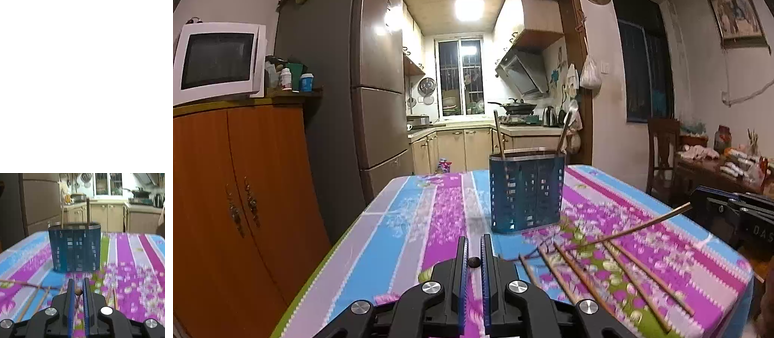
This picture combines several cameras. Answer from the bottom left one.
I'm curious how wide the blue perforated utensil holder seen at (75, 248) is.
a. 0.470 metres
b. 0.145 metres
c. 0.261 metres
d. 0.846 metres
b
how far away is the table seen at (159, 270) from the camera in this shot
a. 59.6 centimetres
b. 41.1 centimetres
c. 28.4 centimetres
b
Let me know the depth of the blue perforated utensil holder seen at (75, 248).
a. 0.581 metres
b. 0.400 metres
b
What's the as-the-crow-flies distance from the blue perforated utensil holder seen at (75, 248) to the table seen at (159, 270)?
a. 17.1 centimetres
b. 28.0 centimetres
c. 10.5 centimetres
b
